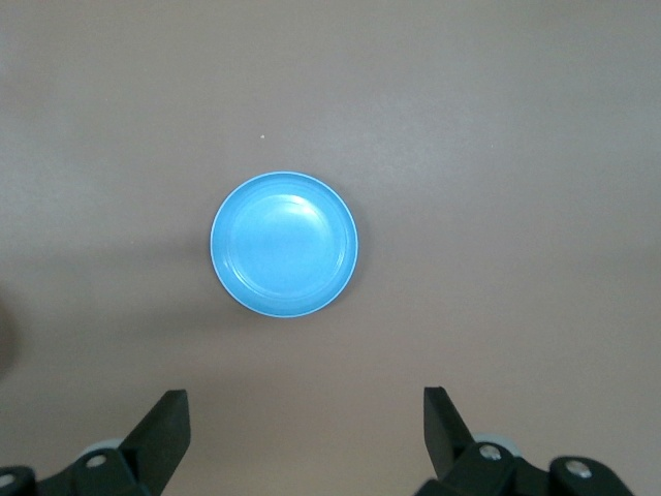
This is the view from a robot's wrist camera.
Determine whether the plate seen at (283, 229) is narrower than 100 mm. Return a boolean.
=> false
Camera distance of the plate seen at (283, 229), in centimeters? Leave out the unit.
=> 54.8
